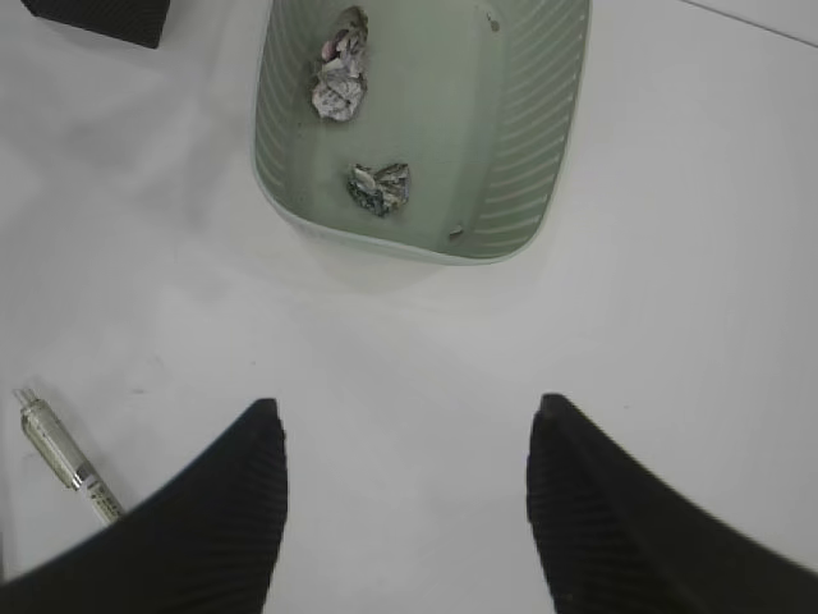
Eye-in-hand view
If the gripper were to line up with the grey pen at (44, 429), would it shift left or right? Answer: I'd say left.
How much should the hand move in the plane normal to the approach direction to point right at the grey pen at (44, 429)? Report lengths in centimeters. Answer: Go 18.9 centimeters left and 13.6 centimeters down.
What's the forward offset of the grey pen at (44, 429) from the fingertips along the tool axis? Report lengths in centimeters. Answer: About 17.9 centimeters, forward only.
